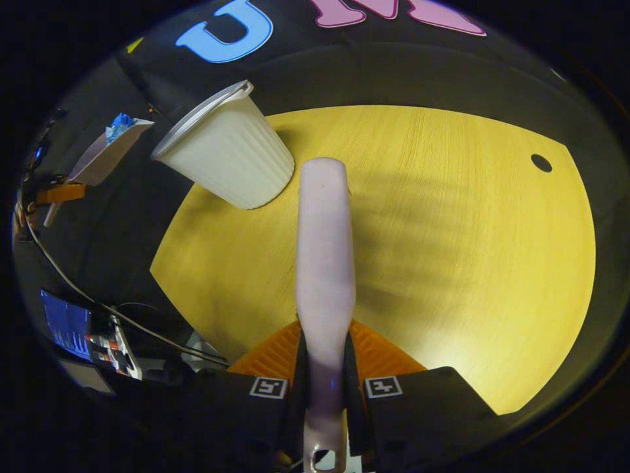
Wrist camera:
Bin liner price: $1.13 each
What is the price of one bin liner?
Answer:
One bin liner costs $1.13.
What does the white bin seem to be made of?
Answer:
Plastic
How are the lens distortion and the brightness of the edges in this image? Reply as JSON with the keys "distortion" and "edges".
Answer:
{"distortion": "strong fisheye curve", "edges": "dark, black corners"}
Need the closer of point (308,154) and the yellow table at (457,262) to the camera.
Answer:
the yellow table at (457,262)
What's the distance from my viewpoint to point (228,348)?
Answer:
0.257 metres
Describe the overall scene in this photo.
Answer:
A wide fisheye view looks down on a yellowish wood-look tabletop, with a white bin standing near its left edge. A gripper with orange parts and black-and-white square markers holds a long pale pink object in the middle. Around the table are dark surfaces, large coloured letters at the top, and assorted items and cables on the left.
